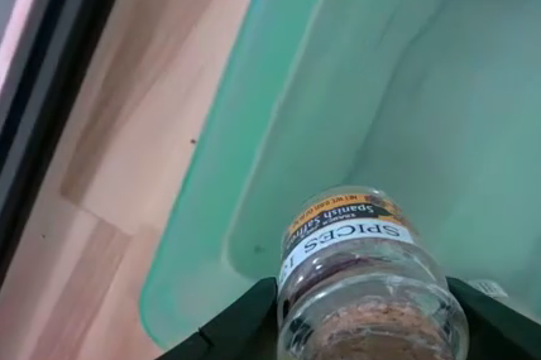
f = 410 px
The white label at (362, 228) - up or down from the gripper's centerline in the wrist image?
Answer: In the picture, up.
The gripper tips — how far from the spice jar at (373, 321)?
Answer: I estimate 39 mm.
The white label at (362, 228) is how far from the camera?
Answer: Roughly 93 mm.
